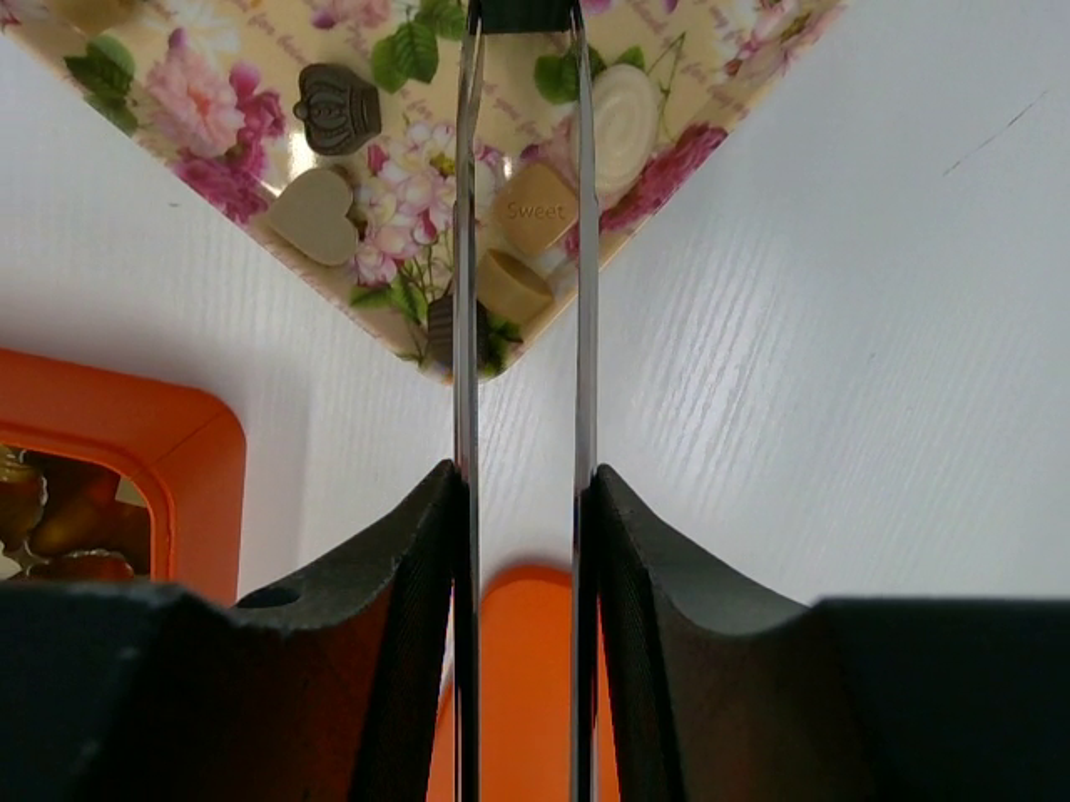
1. Is the pale heart at <310, 209> over 2.5 in wide?
(A) No (B) Yes
(A)
2. So the gripper opens to 2 in. Is the chocolate at <340, 112> too wide for it?
(A) Yes (B) No
(B)
3. Given the floral tray at <191, 76>, is the pale heart at <310, 209> down or up from it in the picture?
(A) down (B) up
(A)
4. Does the floral tray at <191, 76> have to shift right or left so it's in the horizontal middle of the photo?
(A) right (B) left
(A)
